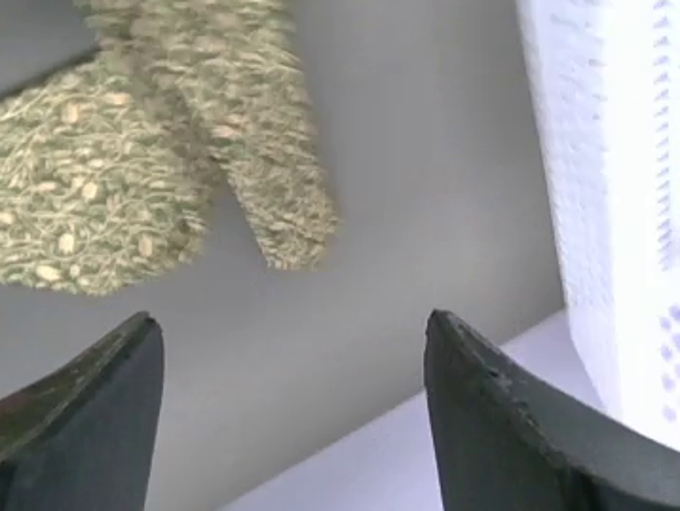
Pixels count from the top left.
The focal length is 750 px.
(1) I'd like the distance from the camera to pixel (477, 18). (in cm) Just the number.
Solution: 27.4
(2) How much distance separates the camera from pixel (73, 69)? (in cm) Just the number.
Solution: 22.4
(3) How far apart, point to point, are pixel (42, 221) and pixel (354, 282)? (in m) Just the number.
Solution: 0.137
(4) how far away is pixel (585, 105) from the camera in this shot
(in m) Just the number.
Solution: 0.219
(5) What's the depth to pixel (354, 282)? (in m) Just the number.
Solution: 0.331
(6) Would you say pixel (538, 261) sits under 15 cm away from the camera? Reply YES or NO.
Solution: NO
